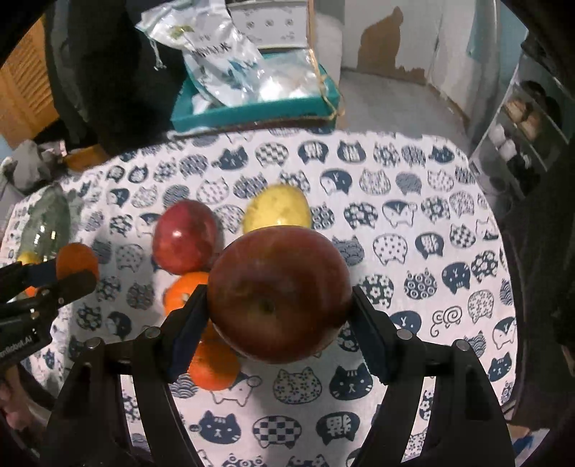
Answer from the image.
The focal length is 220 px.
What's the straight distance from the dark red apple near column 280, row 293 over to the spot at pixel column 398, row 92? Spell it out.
Sixty inches.

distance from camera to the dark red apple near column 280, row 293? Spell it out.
Three inches.

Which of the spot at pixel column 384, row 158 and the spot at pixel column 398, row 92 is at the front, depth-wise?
The spot at pixel column 384, row 158.

